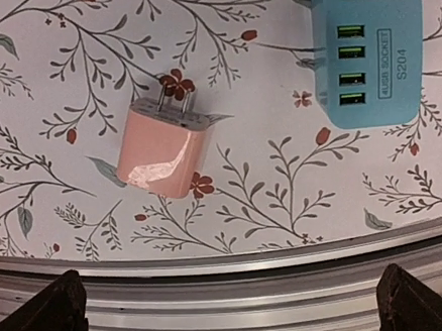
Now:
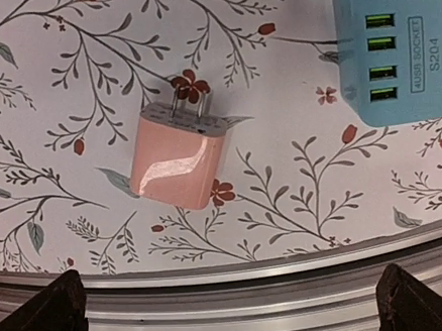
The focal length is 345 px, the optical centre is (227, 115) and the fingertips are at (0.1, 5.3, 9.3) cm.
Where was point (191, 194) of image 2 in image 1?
[172, 185]
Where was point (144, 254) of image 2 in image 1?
[127, 242]
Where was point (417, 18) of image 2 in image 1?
[386, 30]
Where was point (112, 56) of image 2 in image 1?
[107, 52]
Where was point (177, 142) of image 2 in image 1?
[161, 135]
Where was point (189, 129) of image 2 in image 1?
[173, 123]
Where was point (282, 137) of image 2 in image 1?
[259, 136]
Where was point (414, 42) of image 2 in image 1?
[382, 52]
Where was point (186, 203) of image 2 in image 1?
[167, 193]
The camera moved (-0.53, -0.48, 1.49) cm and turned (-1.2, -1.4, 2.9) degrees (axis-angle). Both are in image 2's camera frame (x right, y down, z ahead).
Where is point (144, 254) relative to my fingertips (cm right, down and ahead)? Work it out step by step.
Same point in image 1: (127, 242)
Lens distortion: large, but it mostly cancels out here
With the camera's turn undone = (127, 242) rotated by (1.2, 1.4, -2.9) degrees = (143, 238)
Shift in y = 238 - 254 = -16 px
Pixels from centre = 238 - 115 = 123 px
Depth = (focal length * move down - pixels from centre * move ahead) / shift = (345 * (-0.48) - 123 * 1.49) / (-16) = (-165.6 - 183.27) / (-16) = -348.87 / (-16) = 21.8 cm
Right of the camera ≈ -5.7 cm
Down from the camera ≈ 9.5 cm
From the fingertips = (right, down, depth) - fingertips = (-5.7, 9.5, 21.8) - (0.1, 5.3, 9.3) = (-5.8, 4.2, 12.5) cm
Between the fingers? no
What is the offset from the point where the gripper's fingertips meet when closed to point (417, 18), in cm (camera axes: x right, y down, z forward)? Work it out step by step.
Same point in image 1: (386, 30)
Lens distortion: too large to triangulate
Depth by eye ≈ 12.4 cm
Right of the camera ≈ 7.8 cm
Down from the camera ≈ -4.0 cm
From the fingertips = (right, down, depth) - fingertips = (7.8, -4.0, 12.4) - (0.1, 5.3, 9.3) = (7.7, -9.3, 3.1) cm
Between the fingers? no
